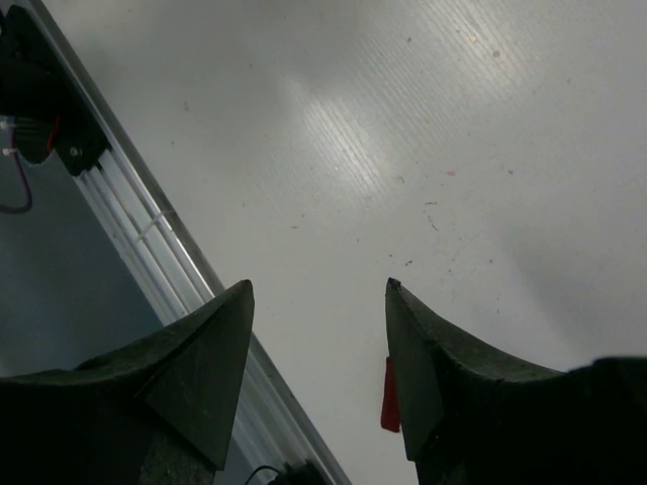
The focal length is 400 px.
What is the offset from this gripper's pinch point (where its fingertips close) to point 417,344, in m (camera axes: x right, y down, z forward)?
(0.025, 0.005, -0.058)

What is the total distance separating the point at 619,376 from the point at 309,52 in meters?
0.343

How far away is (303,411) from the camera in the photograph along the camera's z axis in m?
0.402

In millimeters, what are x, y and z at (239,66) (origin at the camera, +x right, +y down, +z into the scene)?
(-84, -158, 358)

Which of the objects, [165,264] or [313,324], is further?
[165,264]

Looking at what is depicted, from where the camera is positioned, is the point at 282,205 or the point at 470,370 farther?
the point at 282,205

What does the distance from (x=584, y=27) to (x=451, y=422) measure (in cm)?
28.7

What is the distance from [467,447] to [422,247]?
26.5cm

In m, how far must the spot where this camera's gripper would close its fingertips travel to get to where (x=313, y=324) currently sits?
0.236

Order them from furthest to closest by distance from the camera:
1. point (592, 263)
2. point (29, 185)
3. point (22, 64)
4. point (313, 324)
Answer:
point (29, 185) > point (22, 64) > point (313, 324) > point (592, 263)

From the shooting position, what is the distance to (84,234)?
1.605ft

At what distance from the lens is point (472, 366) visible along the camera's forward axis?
72 mm

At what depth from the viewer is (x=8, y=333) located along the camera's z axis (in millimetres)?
605

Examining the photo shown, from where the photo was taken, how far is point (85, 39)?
1.410 ft

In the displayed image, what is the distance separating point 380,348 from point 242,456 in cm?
22.6

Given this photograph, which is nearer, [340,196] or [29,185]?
[340,196]

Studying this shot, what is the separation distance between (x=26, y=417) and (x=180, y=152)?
0.394m

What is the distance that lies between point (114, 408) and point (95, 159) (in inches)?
18.72

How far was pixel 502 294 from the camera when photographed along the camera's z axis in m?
0.302

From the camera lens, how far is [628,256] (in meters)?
0.265

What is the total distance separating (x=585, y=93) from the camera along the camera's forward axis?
10.15 inches

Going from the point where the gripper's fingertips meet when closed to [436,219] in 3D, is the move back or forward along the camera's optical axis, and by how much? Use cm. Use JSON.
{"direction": "forward", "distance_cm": 16.3}

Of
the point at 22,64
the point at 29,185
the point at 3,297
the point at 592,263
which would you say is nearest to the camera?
the point at 592,263

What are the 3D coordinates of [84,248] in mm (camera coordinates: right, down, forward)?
(-310, 9, 494)

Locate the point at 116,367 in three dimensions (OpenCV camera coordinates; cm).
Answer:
(-4.0, 2.3, 7.3)

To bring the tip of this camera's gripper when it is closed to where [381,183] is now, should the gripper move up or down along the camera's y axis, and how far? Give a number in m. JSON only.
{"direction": "up", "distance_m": 0.065}

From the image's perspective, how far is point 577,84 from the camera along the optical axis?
0.259 m
